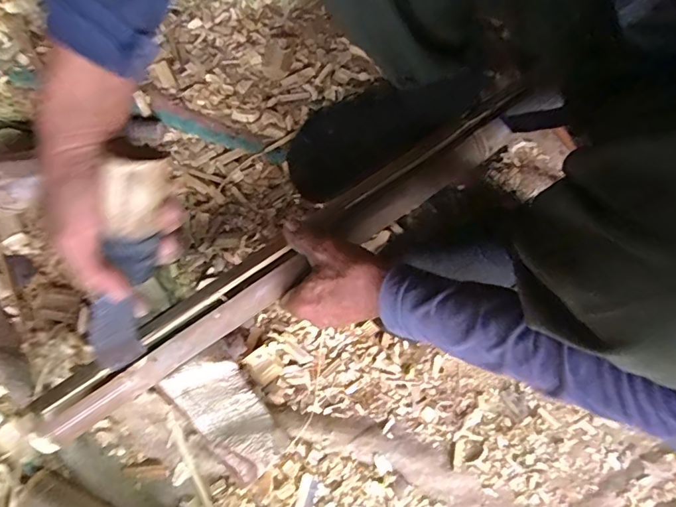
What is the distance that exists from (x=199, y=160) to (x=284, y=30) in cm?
20.9

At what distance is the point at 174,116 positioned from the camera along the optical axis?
1.896ft

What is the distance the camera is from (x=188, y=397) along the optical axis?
493 millimetres

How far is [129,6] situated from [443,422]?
1.637 feet

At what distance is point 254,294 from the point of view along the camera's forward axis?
478mm

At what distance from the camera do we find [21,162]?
0.505 metres

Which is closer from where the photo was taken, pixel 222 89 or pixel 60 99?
pixel 60 99

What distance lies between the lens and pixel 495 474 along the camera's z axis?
55.3 centimetres

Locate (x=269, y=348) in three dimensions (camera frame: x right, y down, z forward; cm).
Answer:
(-7.8, 10.7, 54.3)

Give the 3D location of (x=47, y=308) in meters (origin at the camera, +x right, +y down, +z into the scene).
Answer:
(-0.330, 0.062, 0.525)

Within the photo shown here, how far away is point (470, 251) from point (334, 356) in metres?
0.193

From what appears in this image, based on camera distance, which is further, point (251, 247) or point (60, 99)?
point (251, 247)

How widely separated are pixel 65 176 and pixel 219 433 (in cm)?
30.1

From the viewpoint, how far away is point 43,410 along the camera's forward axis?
1.402 feet

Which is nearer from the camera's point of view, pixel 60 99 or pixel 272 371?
pixel 60 99

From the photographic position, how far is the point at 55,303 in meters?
0.530

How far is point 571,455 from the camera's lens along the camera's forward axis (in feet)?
1.852

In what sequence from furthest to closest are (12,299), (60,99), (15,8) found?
(15,8)
(12,299)
(60,99)

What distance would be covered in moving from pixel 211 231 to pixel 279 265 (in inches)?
5.27

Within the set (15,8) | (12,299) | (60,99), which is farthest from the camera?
(15,8)

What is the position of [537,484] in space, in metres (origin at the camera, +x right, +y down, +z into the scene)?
(0.217, 0.253, 0.553)

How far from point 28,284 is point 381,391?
1.393 ft

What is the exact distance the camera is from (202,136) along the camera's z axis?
1.931 feet
